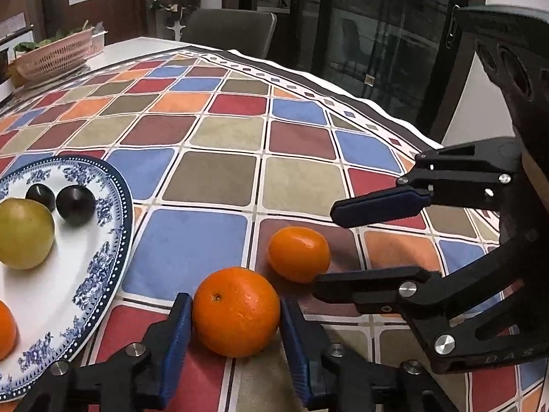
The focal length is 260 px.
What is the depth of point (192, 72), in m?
0.395
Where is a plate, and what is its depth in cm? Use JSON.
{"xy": [57, 301], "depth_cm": 12.8}
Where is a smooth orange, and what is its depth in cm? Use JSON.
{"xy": [234, 303], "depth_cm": 10.4}
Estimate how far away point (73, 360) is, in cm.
11.0
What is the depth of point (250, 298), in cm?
10.6
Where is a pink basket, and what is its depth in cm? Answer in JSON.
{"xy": [45, 62], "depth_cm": 39.9}
